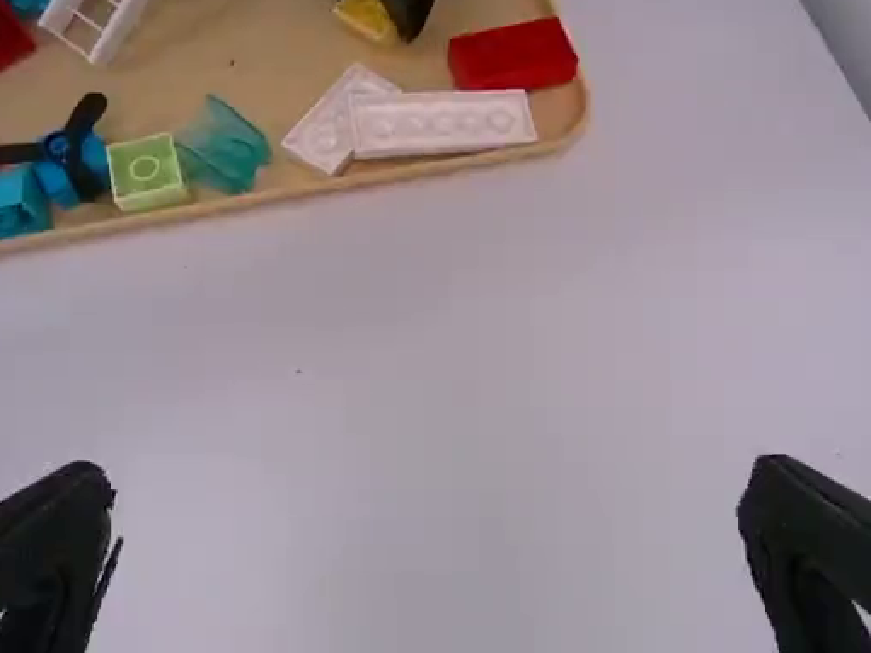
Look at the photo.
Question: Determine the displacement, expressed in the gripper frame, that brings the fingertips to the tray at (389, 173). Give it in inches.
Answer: 0.8 inches to the left, 1.6 inches down and 10.1 inches forward

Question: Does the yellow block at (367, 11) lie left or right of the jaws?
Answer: left

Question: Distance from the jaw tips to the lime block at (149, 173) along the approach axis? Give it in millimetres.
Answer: 234 millimetres

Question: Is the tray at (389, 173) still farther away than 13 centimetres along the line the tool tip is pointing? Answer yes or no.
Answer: yes

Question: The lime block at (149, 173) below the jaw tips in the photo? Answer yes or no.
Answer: no

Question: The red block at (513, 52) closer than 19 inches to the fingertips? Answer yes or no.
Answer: yes

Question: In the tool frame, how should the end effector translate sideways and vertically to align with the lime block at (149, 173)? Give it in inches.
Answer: 5.3 inches to the left and 1.3 inches down

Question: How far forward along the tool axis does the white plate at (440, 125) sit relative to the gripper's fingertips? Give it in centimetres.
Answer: 26.9 centimetres

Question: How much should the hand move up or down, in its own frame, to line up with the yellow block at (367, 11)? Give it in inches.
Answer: 1.2 inches up

